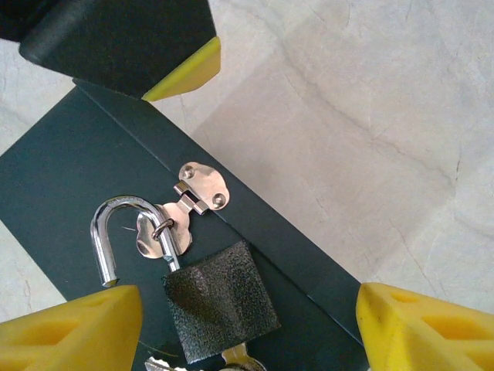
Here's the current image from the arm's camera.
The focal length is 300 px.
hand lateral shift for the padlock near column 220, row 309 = 0.008 m left
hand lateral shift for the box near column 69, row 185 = 0.074 m left
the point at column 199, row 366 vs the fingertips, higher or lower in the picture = lower
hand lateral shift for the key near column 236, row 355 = 0.004 m left
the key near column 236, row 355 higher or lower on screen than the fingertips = lower
